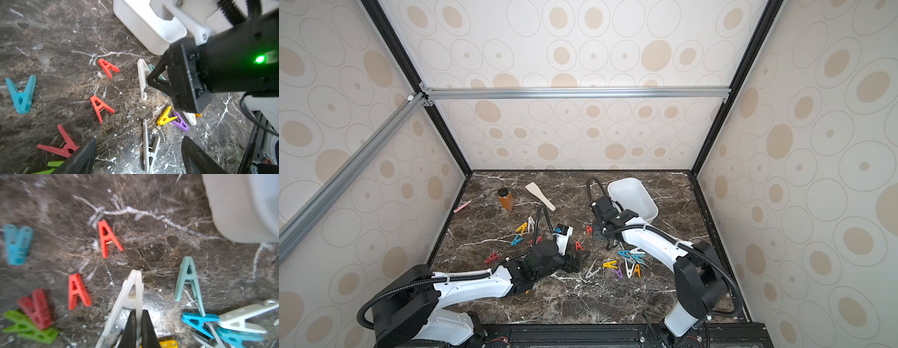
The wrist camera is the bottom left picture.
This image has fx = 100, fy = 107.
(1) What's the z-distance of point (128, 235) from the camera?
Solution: ~14.4 centimetres.
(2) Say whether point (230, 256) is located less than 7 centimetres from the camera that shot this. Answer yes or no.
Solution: No.
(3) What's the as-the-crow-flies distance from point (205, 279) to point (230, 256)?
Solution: ~4.7 centimetres.
